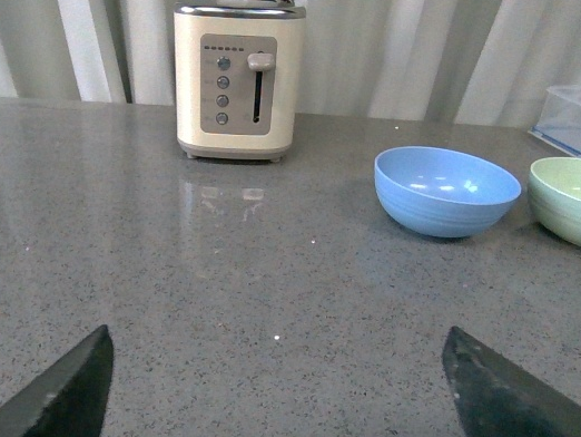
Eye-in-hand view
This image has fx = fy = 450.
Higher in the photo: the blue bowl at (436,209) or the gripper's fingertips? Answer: the blue bowl at (436,209)
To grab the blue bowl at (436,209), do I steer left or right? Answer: right
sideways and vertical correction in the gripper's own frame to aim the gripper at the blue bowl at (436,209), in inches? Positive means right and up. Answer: [6.7, -3.7]
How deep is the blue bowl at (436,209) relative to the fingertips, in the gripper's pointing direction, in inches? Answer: 10.7
